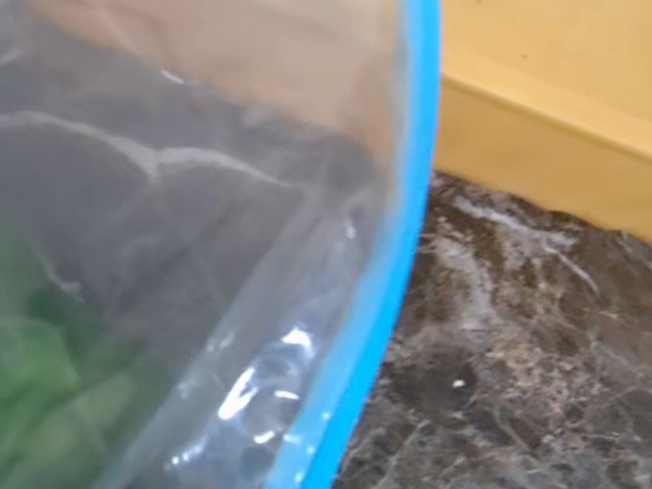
pixel column 429, row 290 depth (millimeters): 235
Distance (pixel column 429, row 290, pixel column 536, row 178) (millimeters): 45
camera depth of pixel column 543, row 238 (millimeters): 262
pixel column 484, row 466 z-depth (millimeters): 229
